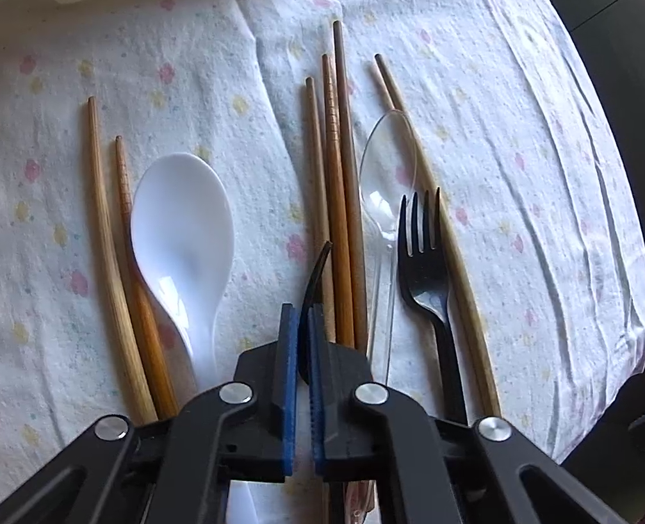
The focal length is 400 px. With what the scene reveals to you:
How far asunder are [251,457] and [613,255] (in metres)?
0.29

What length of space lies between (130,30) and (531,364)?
0.862ft

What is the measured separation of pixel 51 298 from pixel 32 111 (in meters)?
0.08

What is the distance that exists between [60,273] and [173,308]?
0.05m

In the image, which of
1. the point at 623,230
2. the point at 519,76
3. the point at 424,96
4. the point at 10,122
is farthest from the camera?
the point at 623,230

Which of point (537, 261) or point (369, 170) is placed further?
point (537, 261)

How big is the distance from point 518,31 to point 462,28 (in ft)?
0.21

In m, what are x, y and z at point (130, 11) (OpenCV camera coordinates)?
(-0.086, -0.110, 0.135)

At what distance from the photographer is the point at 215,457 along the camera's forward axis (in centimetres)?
6.4

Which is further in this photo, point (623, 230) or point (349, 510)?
point (623, 230)

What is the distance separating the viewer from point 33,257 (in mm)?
119

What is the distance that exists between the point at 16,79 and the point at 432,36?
215mm

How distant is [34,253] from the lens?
0.12 metres

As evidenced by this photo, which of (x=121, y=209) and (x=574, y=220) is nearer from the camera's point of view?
(x=121, y=209)

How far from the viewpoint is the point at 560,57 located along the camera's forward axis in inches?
9.48

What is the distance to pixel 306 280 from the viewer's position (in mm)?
155

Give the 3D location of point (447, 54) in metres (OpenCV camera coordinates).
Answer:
(0.073, -0.116, 0.195)

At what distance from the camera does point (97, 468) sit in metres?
0.06

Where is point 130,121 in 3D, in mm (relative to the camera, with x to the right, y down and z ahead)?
(-75, -54, 134)

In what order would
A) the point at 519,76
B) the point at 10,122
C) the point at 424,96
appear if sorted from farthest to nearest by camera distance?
the point at 519,76 > the point at 424,96 > the point at 10,122

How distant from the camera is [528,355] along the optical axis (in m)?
0.20

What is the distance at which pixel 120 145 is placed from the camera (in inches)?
5.15

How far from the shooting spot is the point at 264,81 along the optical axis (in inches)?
6.08
